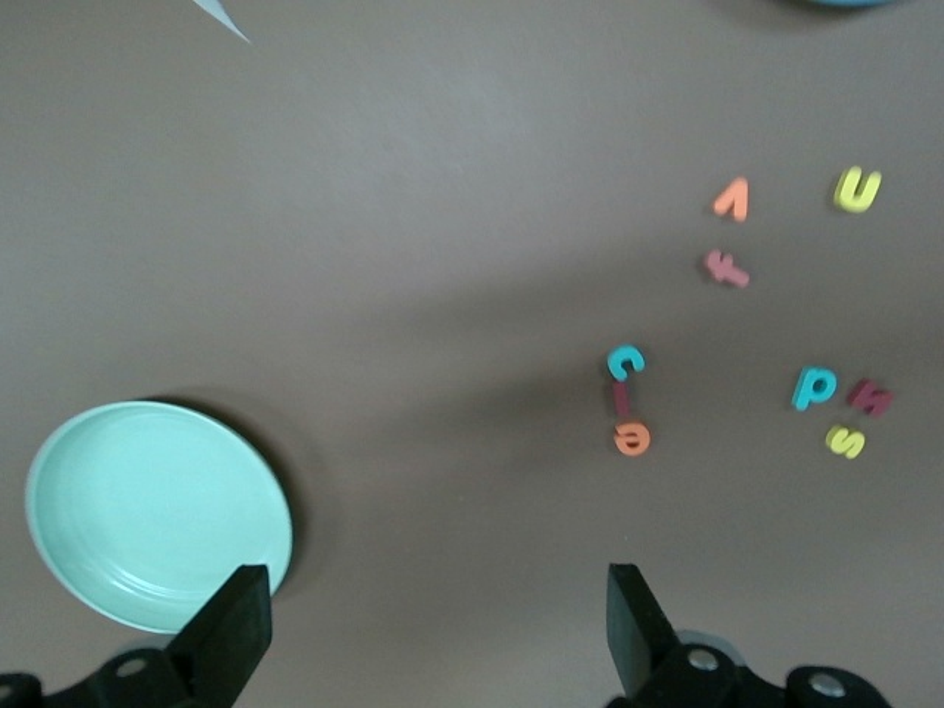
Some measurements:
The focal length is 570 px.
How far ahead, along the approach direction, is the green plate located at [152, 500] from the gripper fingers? 275 mm
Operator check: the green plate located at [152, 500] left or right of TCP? left
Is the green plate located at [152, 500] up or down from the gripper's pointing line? down
